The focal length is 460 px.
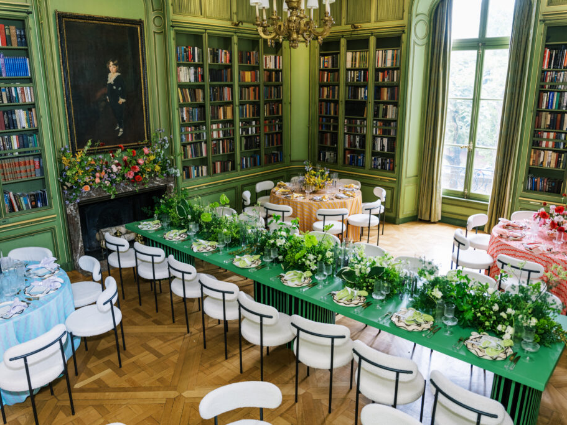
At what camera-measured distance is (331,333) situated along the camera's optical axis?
353cm

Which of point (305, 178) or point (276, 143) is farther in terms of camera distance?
point (276, 143)

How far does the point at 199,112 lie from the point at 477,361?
643 cm

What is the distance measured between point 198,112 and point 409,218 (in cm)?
458

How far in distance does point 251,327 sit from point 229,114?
5.35 metres

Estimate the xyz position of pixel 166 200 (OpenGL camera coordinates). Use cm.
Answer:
(-157, 16, -613)

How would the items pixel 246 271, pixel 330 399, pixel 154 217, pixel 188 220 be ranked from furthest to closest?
pixel 154 217, pixel 188 220, pixel 246 271, pixel 330 399

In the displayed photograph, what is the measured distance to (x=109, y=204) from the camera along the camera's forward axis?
7.24m

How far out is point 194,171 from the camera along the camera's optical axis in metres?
8.23

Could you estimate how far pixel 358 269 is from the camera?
417cm

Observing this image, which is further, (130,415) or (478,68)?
(478,68)

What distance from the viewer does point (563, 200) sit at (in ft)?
22.6

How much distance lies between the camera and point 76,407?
157 inches

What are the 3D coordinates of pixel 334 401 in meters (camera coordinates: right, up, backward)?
(0.45, -1.66, -4.01)

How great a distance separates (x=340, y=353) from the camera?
377 cm

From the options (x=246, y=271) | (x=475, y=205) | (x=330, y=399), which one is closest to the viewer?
(x=330, y=399)

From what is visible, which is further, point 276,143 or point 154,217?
point 276,143

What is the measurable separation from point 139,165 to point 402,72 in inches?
195

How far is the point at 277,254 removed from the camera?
15.7 ft

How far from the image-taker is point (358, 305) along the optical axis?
3.88 metres

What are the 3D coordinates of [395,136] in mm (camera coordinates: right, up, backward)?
(2162, 1465, -8786)

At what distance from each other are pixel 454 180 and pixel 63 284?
23.6 feet

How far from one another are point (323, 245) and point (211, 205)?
1.93m
